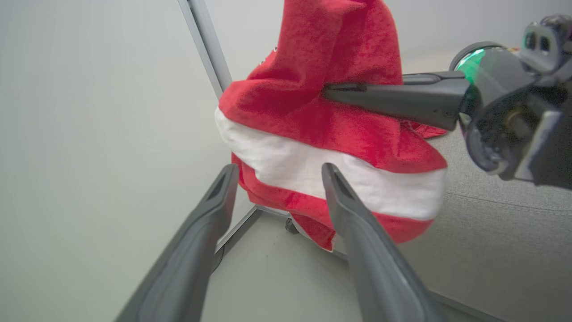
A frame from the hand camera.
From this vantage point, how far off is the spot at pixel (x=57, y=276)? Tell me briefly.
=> About 0.409 m.
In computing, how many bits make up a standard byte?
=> Eight bits
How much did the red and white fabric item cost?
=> Can't tell from the photo
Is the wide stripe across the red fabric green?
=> No, the wide stripe is white.
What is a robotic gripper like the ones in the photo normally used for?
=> Grasping and holding objects
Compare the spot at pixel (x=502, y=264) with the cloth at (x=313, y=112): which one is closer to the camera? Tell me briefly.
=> The nearer one is the cloth at (x=313, y=112).
